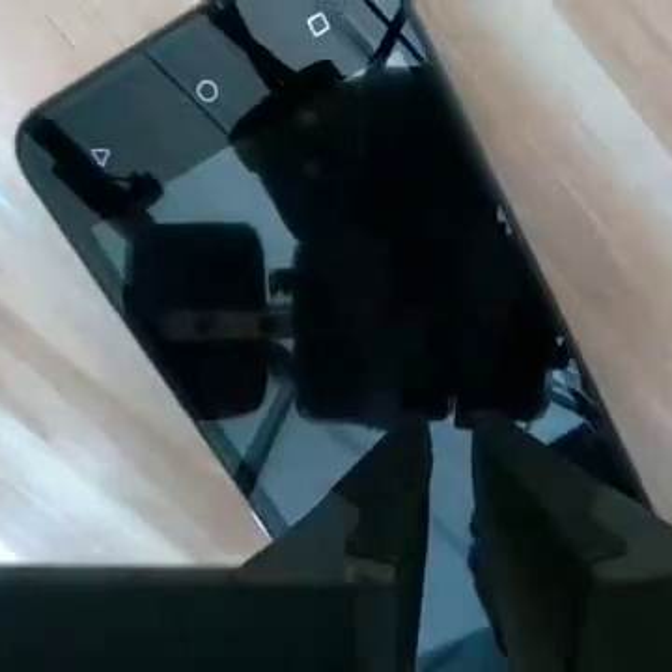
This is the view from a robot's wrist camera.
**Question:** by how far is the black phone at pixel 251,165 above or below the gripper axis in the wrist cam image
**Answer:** up: 4.6 centimetres

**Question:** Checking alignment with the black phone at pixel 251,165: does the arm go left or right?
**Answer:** left

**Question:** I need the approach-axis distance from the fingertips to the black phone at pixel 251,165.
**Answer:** 1.6 centimetres

